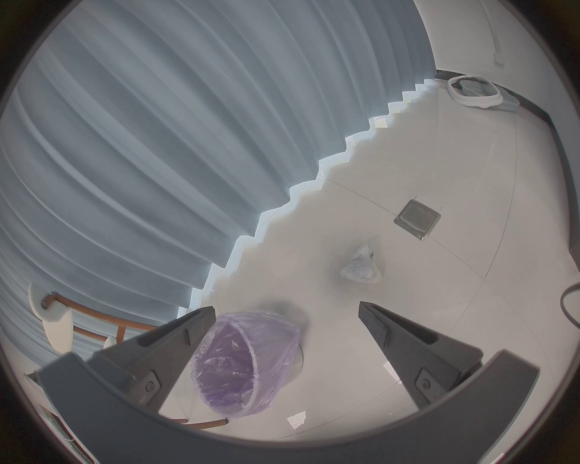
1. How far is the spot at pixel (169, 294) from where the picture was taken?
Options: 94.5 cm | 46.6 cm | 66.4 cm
66.4 cm
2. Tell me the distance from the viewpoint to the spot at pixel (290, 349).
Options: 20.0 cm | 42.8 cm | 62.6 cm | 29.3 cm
29.3 cm
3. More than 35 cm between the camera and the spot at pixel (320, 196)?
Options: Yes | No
Yes
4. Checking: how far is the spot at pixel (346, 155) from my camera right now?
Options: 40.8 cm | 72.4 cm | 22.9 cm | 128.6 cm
72.4 cm
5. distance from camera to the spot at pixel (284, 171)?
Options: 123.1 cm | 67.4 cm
67.4 cm
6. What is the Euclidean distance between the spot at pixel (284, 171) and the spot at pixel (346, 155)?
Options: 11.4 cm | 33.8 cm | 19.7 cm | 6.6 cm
33.8 cm
